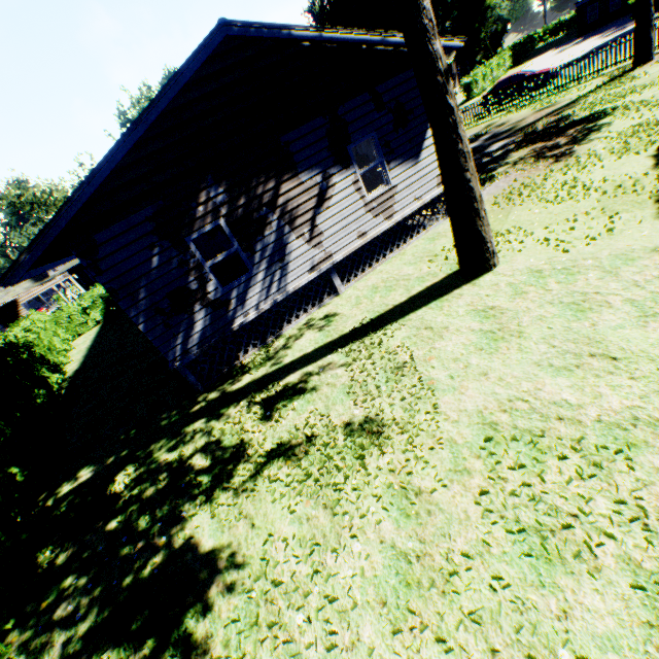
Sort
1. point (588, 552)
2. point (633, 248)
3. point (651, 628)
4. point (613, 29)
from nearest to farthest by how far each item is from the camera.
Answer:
point (651, 628)
point (588, 552)
point (633, 248)
point (613, 29)

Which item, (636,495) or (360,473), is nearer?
(636,495)

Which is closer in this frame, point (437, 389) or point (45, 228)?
point (437, 389)

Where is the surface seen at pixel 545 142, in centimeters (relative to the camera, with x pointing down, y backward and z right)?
(-763, -1346, 881)

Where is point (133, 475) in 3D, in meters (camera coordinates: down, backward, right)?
(3.24, -7.32, -4.36)

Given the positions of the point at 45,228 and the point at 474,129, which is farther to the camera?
the point at 474,129

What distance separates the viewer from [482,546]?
3484 millimetres

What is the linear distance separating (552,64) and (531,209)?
3538 cm

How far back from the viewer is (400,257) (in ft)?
34.5

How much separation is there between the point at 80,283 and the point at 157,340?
49368 millimetres

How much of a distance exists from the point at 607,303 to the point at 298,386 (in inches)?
229

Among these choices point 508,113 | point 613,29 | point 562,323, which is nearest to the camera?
point 562,323

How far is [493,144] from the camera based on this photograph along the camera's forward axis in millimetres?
16844

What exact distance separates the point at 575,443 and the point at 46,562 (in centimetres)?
899

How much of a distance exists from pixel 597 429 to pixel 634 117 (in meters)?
13.5

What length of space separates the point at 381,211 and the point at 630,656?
978cm

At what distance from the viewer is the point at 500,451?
4.20 meters

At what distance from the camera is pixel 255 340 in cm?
1027

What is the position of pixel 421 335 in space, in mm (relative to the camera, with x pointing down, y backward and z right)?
(117, -6832, 1911)

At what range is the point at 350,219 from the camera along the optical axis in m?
9.72

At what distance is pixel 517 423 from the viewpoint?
4395mm

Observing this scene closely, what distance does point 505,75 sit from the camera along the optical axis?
43156mm

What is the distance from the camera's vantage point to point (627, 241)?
20.9 ft
